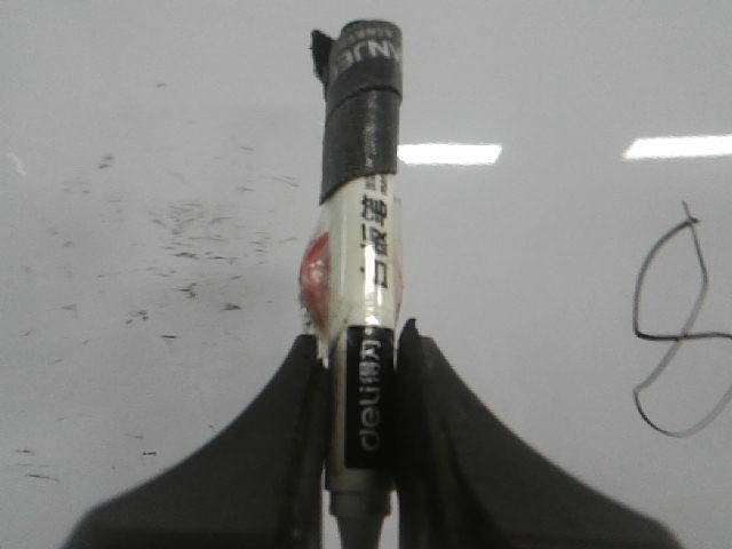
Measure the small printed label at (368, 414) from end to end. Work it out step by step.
True size ≈ 2.9 cm
Endpoints: (368, 467), (370, 326)
Size in the image = √((370 - 368)² + (467 - 326)²) = 141 px
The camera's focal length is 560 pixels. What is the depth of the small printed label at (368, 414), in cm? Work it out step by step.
Depth = focal length × true size / size in the image = 560 × 2.9 / 141 = 11.5 cm
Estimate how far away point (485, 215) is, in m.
0.269
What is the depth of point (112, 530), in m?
0.053
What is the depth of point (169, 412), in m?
0.254
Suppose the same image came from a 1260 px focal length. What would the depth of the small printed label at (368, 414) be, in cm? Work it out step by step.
Depth = focal length × true size / size in the image = 1260 × 2.9 / 141 = 25.9 cm
